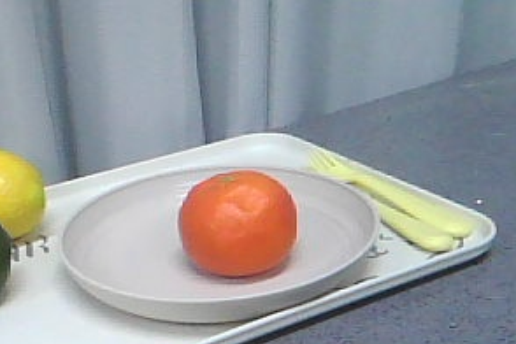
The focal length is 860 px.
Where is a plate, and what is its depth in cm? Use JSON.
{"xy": [121, 246], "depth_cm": 58.4}
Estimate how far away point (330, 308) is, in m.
0.479
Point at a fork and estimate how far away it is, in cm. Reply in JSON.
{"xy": [422, 220], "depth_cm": 55.7}
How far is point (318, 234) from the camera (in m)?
0.570
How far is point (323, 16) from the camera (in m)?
0.783
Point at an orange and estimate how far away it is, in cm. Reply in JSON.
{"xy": [237, 220], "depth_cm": 48.6}
